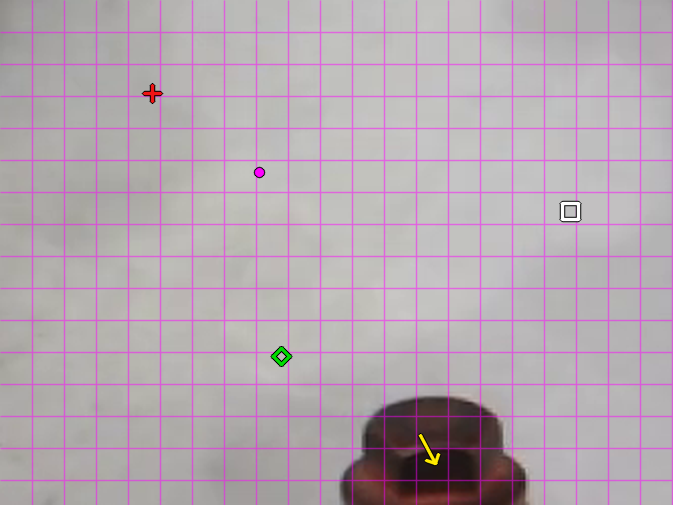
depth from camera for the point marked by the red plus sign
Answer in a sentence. The z-distance from the camera to the point marked by the red plus sign is 16.3 cm.
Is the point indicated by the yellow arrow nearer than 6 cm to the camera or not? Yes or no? No.
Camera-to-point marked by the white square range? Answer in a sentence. The depth of the point marked by the white square is 16.7 cm.
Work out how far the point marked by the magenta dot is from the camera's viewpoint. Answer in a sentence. Seen from the camera, the point marked by the magenta dot lies at a depth of 16.5 cm.
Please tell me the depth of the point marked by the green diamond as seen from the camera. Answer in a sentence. The distance between the lens and the point marked by the green diamond is 16.9 cm.
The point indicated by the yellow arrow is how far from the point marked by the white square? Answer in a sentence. The point indicated by the yellow arrow lies at a distance from the point marked by the white square of about 8.2 cm.
